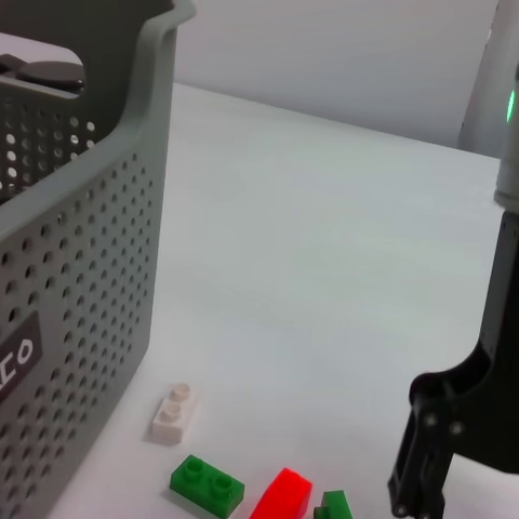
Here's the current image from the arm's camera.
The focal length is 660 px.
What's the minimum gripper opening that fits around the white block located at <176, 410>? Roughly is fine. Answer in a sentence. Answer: To grasp the white block located at <176, 410>, the gripper must open about 17 millimetres.
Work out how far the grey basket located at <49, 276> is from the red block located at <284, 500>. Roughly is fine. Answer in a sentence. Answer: The straight-line distance between the grey basket located at <49, 276> and the red block located at <284, 500> is 143 millimetres.
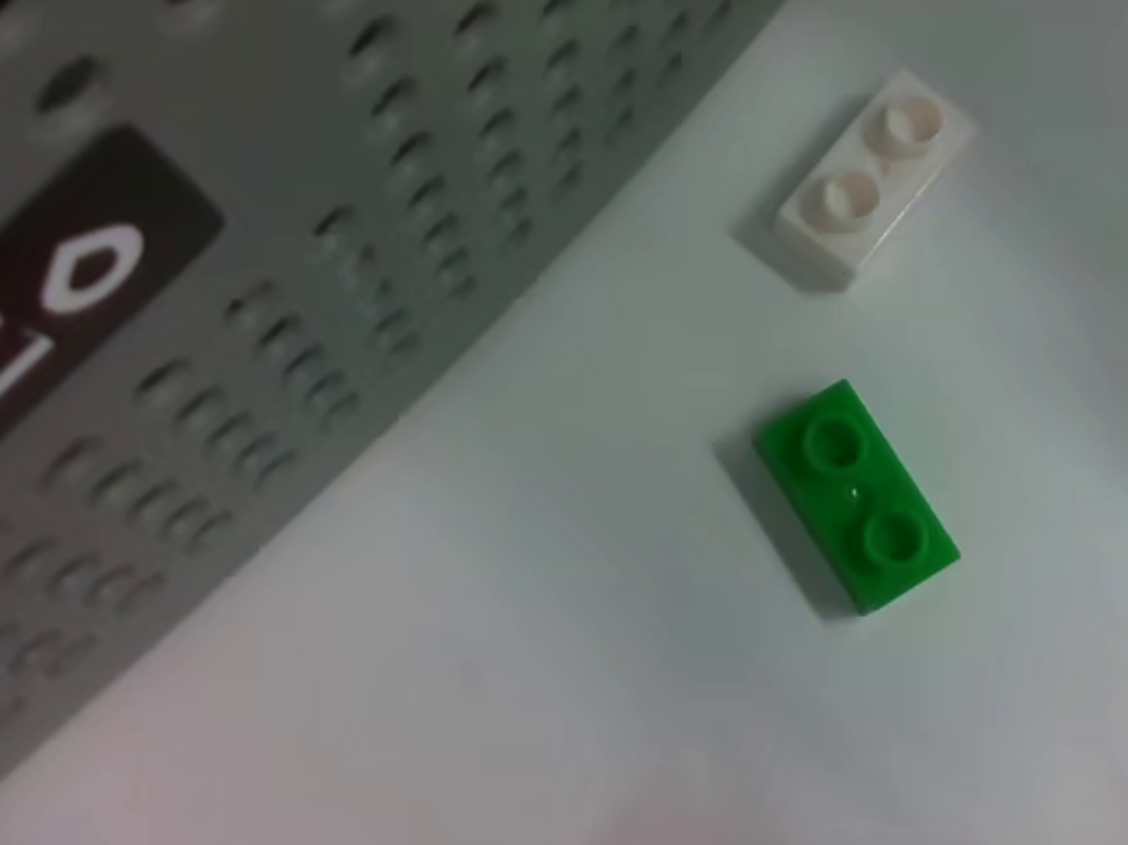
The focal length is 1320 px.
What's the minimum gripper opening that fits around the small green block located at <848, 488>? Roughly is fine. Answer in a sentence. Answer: To grasp the small green block located at <848, 488>, the gripper must open about 16 millimetres.
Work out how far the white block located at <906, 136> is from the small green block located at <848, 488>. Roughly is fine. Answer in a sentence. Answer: The straight-line distance between the white block located at <906, 136> and the small green block located at <848, 488> is 55 millimetres.
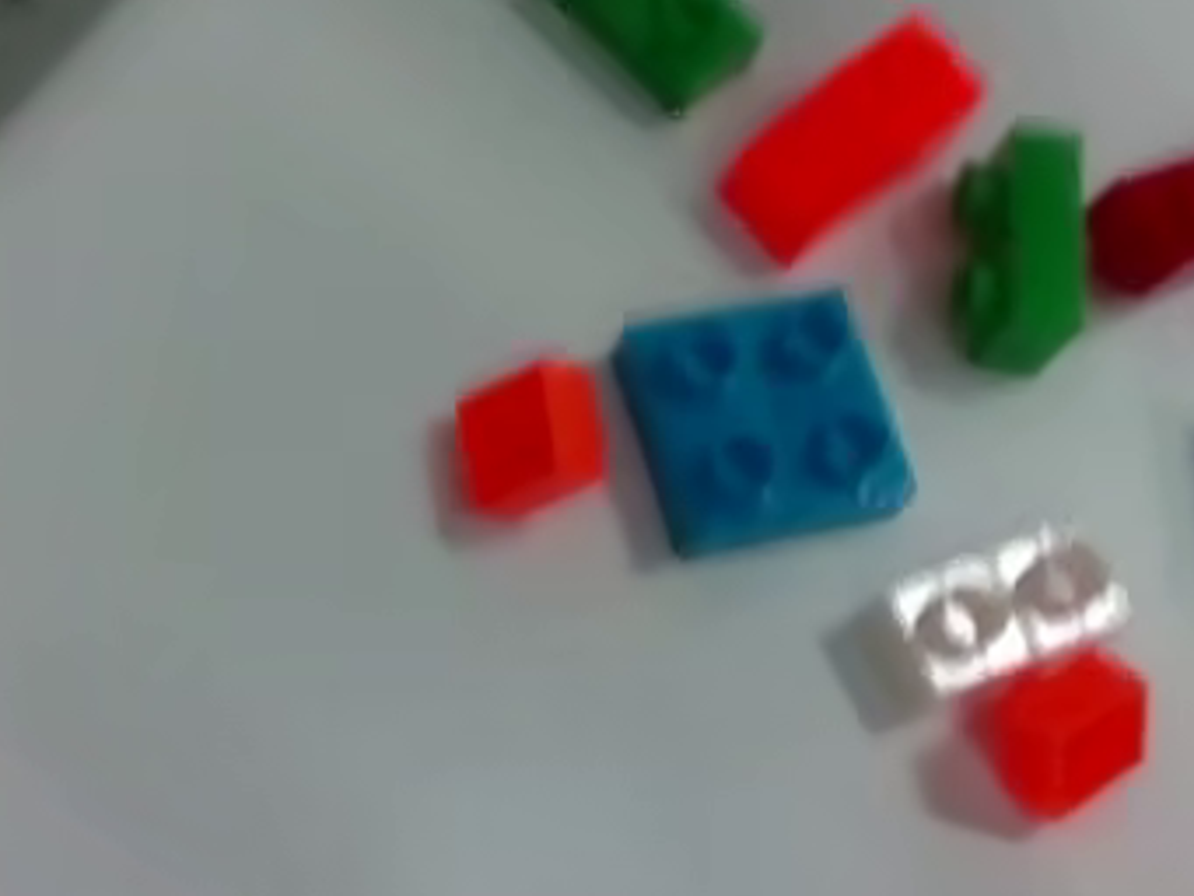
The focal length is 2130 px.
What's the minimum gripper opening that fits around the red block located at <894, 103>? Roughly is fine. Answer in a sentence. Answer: To grasp the red block located at <894, 103>, the gripper must open about 16 millimetres.
